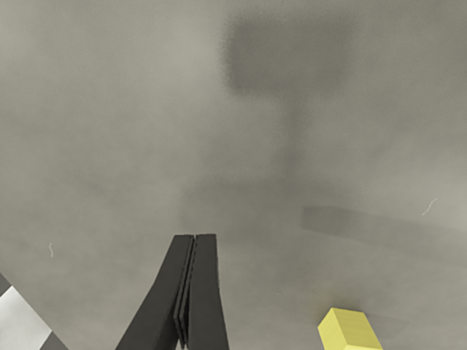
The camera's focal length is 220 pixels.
Looking down the gripper's axis, the fingertips are behind the cube by 0.03 m.
Only counting the approach direction, the spot at [196, 73] is forward of the fingertip plane by 0.05 m.
Measured at the fingertips, my distance to the spot at [466, 109] is 0.18 m.
The horizontal and vertical correction to target the cube is 0.12 m to the right and 0.13 m down.
In the end effector's own frame, reaching the spot at [5, 1] takes a move of 0.09 m to the left, 0.11 m up and 0.05 m forward.
